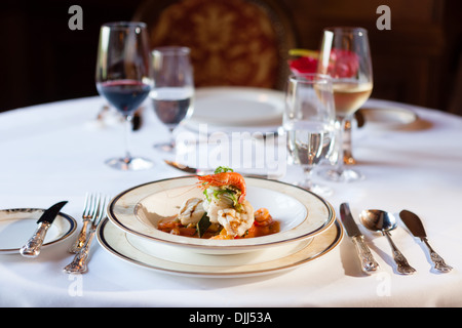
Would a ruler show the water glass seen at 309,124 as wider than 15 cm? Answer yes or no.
no
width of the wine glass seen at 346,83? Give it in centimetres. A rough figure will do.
~8 cm
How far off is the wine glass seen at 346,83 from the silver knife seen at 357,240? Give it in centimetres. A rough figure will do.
~40 cm
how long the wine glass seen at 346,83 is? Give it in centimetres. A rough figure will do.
~24 cm
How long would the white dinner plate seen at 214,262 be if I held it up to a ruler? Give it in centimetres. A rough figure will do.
~26 cm
